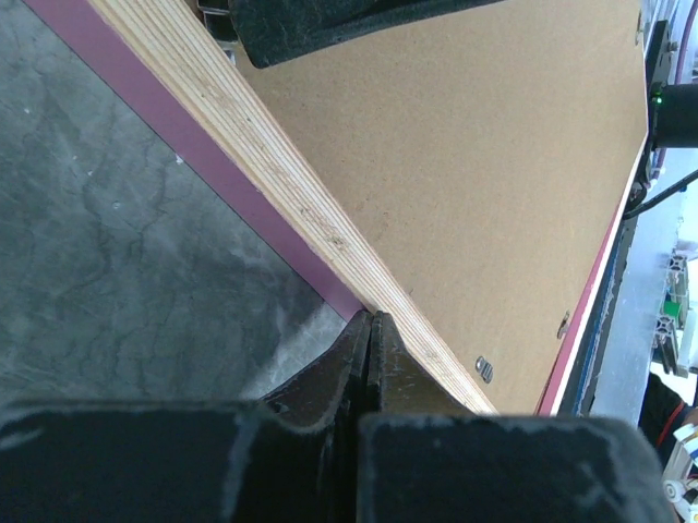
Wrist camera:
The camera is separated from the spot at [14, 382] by 0.099 meters.
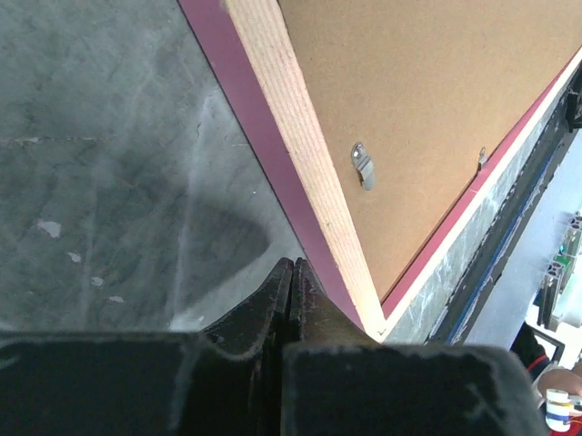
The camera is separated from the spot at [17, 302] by 0.101 meters.
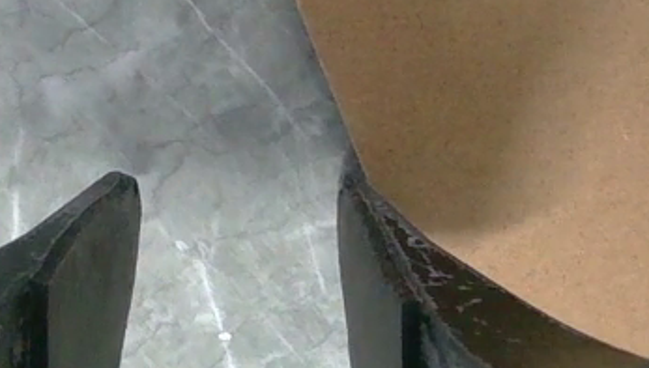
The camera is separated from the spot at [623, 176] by 0.145 meters.
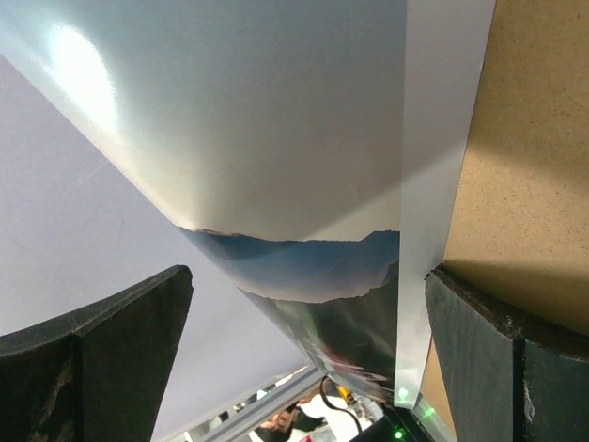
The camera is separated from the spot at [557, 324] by 0.087 meters.
